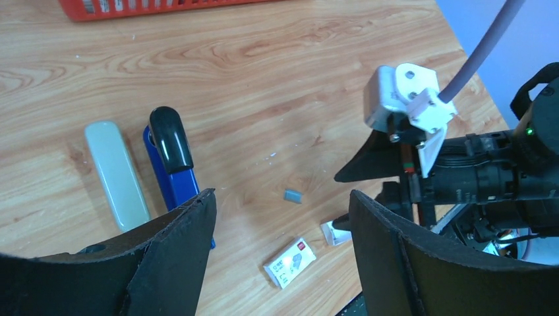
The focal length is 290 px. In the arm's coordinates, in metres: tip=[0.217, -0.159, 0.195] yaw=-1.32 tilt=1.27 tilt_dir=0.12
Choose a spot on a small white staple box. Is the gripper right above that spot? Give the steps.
Small white staple box: at (296, 257)
Where the gripper would land: (213, 229)
Gap right in the image ≈ 0.093 m
Gap up in the image ≈ -0.027 m
Image right, in the arm's axes = (cos(yaw), sin(yaw)) = (cos(-1.32), sin(-1.32)) = (0.248, -0.969)
Image up, in the arm's axes = (-sin(yaw), cos(yaw)) = (0.969, 0.248)
Move = gap right · image right + gap up · image up = 0.093 · (0.248, -0.969) + (-0.027) · (0.969, 0.248) = (-0.003, -0.097) m
Target = tip + move = (0.217, -0.159) + (-0.003, -0.097) = (0.214, -0.256) m
Length of the move = √((-0.003)² + (-0.097)²) = 0.097 m
Lined up (within 0.02 m)? 0.097 ≥ 0.02, so no
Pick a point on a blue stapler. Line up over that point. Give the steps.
Blue stapler: at (165, 141)
Where the gripper would land: (213, 229)
Gap right in the image ≈ -0.062 m
Gap up in the image ≈ 0.068 m
Image right, in the arm's axes = (cos(yaw), sin(yaw)) = (cos(-1.32), sin(-1.32)) = (0.248, -0.969)
Image up, in the arm's axes = (-sin(yaw), cos(yaw)) = (0.969, 0.248)
Move = gap right · image right + gap up · image up = -0.062 · (0.248, -0.969) + 0.068 · (0.969, 0.248) = (0.051, 0.077) m
Target = tip + move = (0.217, -0.159) + (0.051, 0.077) = (0.268, -0.082) m
Length of the move = √(0.051² + 0.077²) = 0.092 m
Lined up to begin with (within 0.02 m)? 0.092 ≥ 0.02, so no
